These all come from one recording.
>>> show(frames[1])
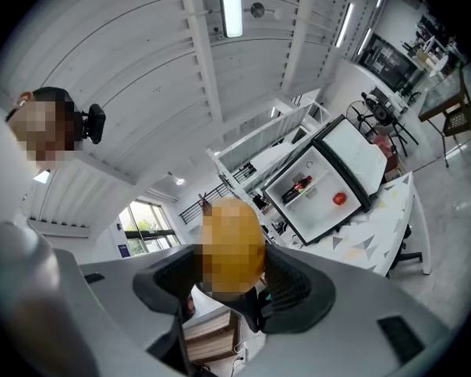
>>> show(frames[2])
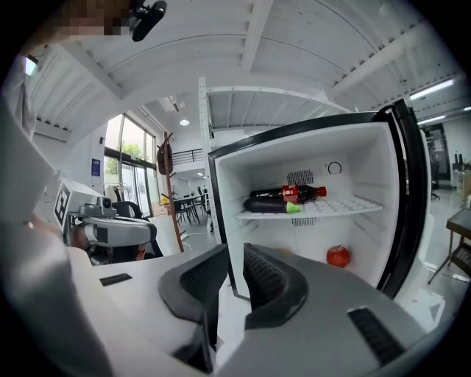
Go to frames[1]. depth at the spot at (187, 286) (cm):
8.4
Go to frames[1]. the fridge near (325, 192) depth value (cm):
69.8
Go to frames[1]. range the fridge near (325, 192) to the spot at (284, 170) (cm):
36.5
